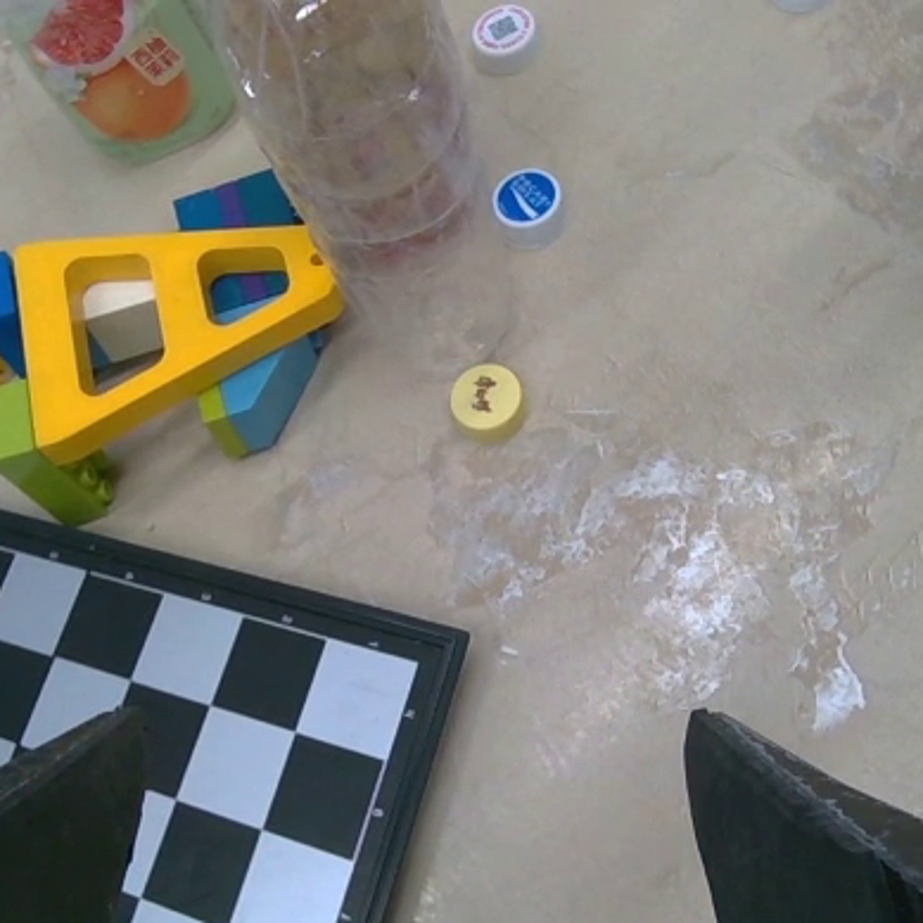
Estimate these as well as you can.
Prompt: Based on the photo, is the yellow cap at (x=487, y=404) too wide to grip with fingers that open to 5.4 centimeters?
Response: No

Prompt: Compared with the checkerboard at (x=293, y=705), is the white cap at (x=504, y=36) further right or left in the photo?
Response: Right

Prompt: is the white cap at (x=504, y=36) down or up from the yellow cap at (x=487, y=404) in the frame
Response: Up

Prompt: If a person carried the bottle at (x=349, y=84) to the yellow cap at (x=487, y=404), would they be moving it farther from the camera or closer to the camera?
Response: Farther

